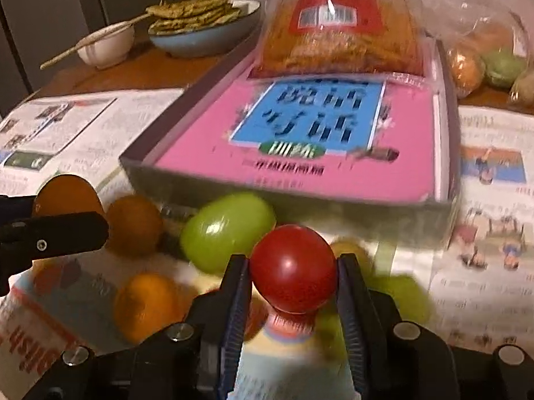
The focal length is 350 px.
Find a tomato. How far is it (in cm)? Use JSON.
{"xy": [292, 266], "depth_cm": 10.5}
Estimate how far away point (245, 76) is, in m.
0.375
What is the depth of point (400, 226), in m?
0.181
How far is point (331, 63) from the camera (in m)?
0.334
